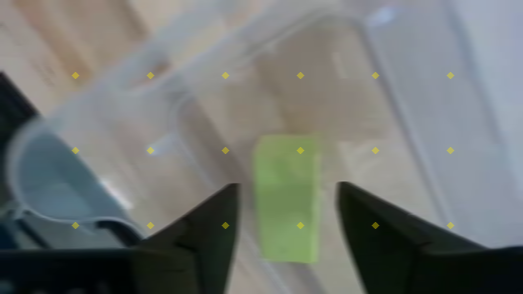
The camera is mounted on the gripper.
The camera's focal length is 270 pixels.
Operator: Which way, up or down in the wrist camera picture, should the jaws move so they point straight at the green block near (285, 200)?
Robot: Down
